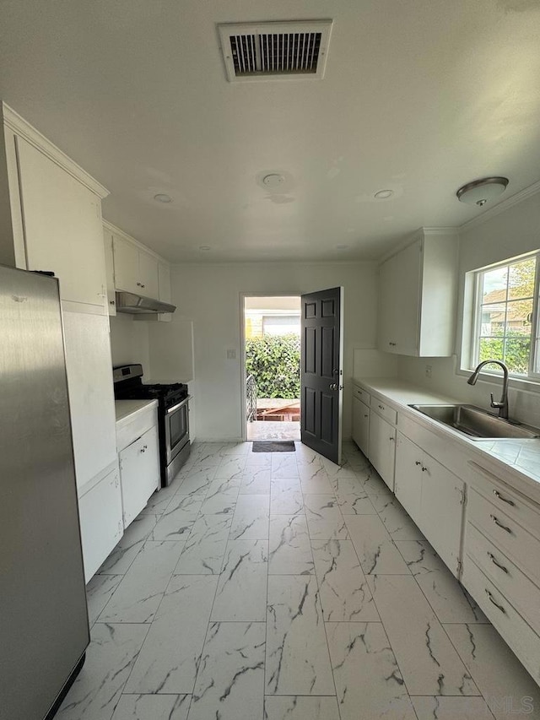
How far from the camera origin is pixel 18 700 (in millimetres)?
908

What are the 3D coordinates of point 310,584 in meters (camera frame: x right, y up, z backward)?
(0.24, -1.33, -1.65)

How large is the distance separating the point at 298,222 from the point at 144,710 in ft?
9.60

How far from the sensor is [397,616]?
1.47m

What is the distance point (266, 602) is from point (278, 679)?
0.35 metres

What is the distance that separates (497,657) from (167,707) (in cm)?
148

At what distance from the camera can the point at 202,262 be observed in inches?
140

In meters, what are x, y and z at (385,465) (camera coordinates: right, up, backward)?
(1.09, -1.00, -2.63)

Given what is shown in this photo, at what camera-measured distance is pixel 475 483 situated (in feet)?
4.80

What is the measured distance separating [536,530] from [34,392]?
1.99 meters

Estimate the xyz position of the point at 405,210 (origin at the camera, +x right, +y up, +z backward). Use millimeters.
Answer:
(1029, 1134, -2111)

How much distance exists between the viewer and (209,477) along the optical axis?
2.90 m

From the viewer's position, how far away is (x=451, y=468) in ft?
5.43

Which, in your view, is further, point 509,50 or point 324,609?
point 324,609

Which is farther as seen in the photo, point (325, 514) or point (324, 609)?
point (325, 514)

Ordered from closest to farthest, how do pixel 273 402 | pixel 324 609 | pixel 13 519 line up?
1. pixel 13 519
2. pixel 324 609
3. pixel 273 402

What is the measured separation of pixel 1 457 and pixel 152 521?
1.70 m

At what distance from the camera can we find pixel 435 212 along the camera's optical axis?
2152 mm

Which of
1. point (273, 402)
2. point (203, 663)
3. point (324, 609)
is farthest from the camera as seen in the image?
point (273, 402)

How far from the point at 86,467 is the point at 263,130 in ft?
6.35

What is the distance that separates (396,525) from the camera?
85.2 inches

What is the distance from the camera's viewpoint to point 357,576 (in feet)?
5.60

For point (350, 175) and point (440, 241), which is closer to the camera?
point (350, 175)
